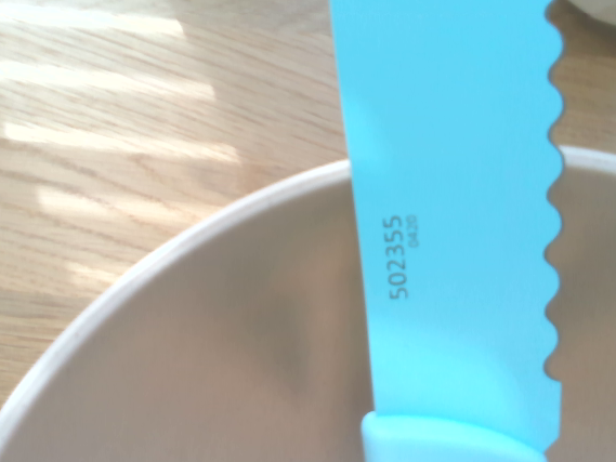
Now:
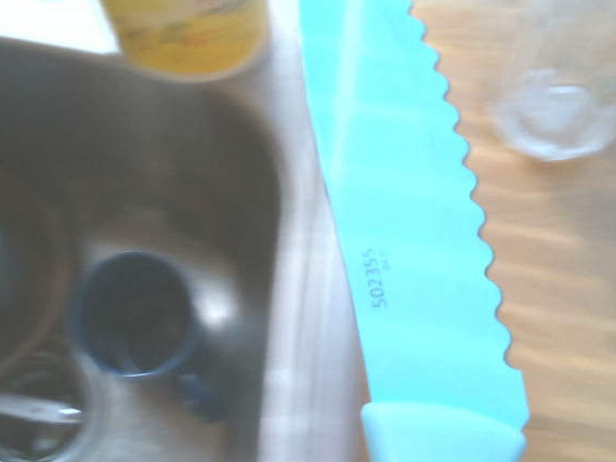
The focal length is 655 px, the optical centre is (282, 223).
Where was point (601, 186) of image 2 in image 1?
out of view
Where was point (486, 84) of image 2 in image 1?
out of view
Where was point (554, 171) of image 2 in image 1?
out of view
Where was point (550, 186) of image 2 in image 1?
out of view
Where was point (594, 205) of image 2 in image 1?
out of view
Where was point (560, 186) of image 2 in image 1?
out of view
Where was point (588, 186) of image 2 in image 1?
out of view
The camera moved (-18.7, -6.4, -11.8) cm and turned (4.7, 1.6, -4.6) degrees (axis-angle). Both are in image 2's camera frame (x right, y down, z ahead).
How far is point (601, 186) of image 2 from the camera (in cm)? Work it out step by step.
Match in image 1: out of view, so can't triangulate
Depth by eye ≈ 36.4 cm
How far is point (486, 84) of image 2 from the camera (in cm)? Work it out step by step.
Match in image 1: out of view, so can't triangulate
Depth by eye ≈ 38.3 cm
